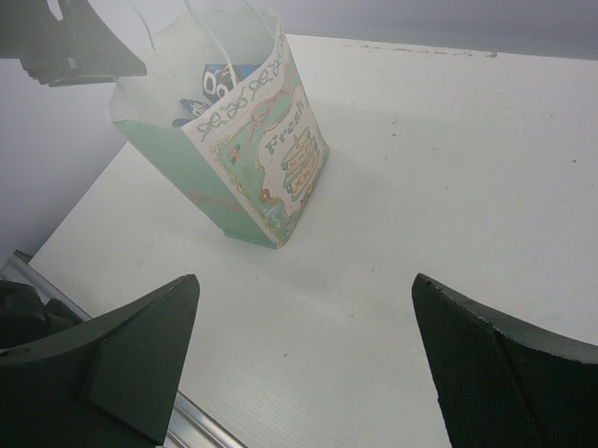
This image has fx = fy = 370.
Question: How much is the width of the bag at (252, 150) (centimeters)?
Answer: 29.0 centimetres

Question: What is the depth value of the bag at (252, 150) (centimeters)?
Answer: 42.0 centimetres

